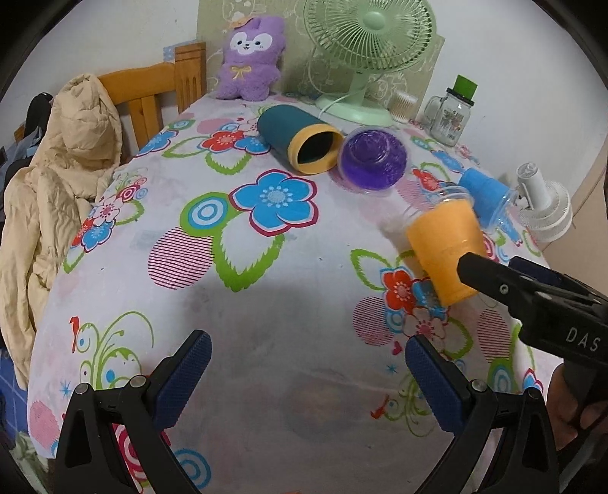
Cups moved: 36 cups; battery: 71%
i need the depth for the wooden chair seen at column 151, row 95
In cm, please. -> approx. 38.0 cm
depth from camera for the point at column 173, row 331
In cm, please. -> approx. 13.3 cm
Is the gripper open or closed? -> It's open.
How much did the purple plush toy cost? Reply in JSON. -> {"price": null, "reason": "can't tell from the photo"}
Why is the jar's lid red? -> The lid of the clear jar is actually green, not red.
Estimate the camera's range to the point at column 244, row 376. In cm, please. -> approx. 12.6 cm
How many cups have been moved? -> 36 cups
